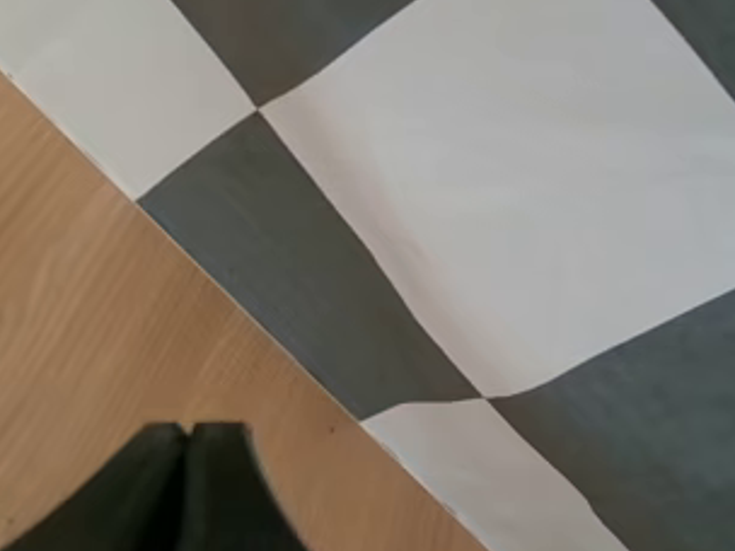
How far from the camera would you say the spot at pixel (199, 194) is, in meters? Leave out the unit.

0.409

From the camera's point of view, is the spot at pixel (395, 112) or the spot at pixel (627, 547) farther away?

spot at pixel (627, 547)

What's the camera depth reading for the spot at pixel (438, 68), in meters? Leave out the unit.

0.316

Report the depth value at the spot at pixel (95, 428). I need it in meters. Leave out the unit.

0.357

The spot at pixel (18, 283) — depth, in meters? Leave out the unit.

0.354

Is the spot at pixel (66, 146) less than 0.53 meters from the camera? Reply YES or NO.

YES

